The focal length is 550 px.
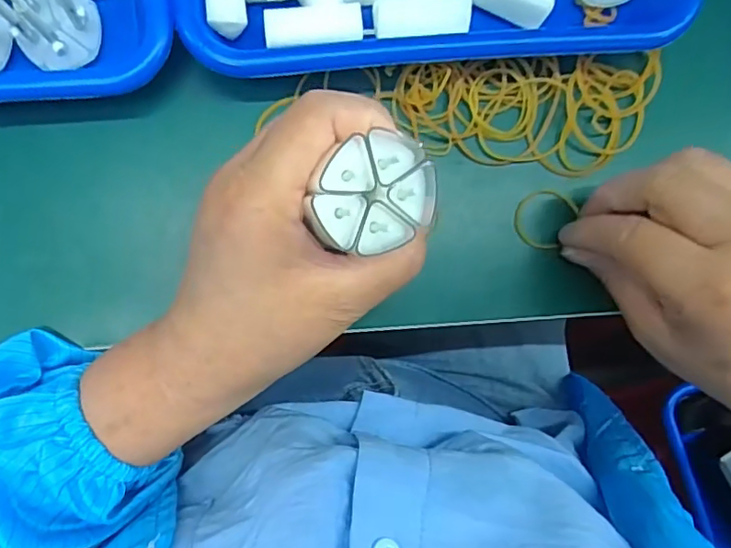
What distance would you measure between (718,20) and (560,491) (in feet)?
0.900

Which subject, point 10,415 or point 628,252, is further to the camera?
point 628,252

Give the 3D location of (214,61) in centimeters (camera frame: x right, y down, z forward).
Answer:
(-6.9, -9.5, 25.2)

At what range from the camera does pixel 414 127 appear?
290mm

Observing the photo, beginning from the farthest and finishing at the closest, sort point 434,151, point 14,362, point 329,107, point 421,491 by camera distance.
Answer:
point 434,151, point 14,362, point 421,491, point 329,107

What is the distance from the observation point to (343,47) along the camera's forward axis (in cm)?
26.9

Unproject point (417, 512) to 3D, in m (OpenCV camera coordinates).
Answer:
(0.020, 0.094, 0.212)

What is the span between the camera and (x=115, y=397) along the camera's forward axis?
21.4cm

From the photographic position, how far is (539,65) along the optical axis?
304 millimetres

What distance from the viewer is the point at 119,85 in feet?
0.828

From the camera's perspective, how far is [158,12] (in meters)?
0.250

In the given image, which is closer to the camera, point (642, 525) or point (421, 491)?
point (421, 491)

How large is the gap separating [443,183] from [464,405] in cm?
16.0

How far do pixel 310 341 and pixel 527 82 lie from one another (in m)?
0.185

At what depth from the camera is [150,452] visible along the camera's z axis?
22.0 cm

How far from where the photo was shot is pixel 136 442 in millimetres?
213

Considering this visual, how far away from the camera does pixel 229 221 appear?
187mm

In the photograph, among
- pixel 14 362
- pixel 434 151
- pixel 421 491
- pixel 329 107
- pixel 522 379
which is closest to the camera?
pixel 329 107

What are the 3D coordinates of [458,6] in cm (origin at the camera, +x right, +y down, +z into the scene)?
(4.3, -12.6, 28.1)

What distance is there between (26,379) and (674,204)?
11.74 inches

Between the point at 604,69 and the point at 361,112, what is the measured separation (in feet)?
0.561

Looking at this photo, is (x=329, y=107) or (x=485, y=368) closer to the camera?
(x=329, y=107)

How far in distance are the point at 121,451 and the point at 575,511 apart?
7.52 inches
